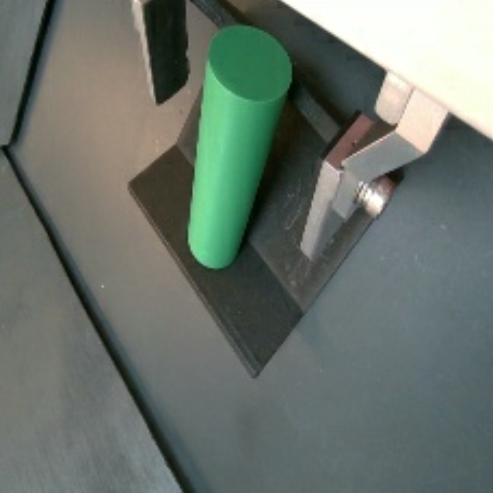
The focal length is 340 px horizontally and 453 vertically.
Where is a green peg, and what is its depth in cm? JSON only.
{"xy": [232, 156], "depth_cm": 13.6}
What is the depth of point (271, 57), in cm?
12.7
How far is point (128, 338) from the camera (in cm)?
28.5
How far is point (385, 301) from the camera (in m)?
0.178
